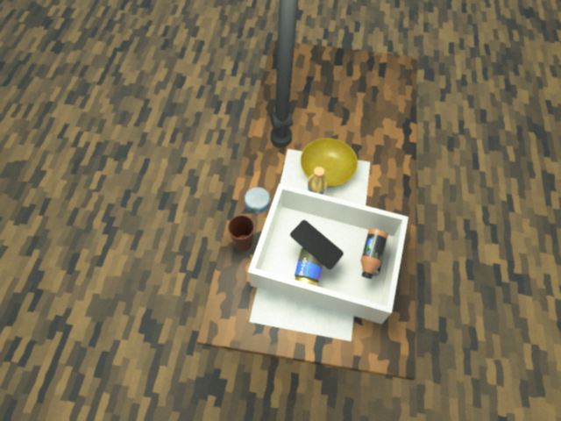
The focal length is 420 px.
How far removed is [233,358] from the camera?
1893 mm

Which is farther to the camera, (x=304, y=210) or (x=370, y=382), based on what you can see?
(x=370, y=382)

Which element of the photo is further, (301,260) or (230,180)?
(230,180)

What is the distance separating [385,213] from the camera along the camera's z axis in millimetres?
1266

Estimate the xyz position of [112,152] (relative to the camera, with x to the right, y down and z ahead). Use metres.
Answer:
(-0.962, -0.334, 2.430)

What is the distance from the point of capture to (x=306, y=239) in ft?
4.021

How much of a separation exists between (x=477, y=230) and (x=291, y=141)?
1240mm

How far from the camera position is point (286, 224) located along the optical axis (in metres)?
1.378

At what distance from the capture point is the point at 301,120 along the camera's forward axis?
5.217 ft

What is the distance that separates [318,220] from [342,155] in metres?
0.266

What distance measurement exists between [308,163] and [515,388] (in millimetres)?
1364

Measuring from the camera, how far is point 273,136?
4.953 feet

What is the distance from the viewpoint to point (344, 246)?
4.399ft

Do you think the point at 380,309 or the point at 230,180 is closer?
the point at 380,309

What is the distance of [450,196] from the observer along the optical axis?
2303 mm

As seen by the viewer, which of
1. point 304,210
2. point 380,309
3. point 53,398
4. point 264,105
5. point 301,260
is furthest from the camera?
point 53,398

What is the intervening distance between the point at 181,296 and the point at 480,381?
1.405 meters

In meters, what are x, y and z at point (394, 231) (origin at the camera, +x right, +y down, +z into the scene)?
(0.357, 0.068, 1.334)

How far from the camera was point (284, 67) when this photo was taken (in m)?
1.190

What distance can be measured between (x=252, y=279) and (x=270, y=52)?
39.95 inches

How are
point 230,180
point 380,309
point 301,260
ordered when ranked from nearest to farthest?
point 380,309 < point 301,260 < point 230,180

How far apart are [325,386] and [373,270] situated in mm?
866

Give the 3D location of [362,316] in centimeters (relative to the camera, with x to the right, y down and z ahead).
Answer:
(23.6, 30.4, 121.8)
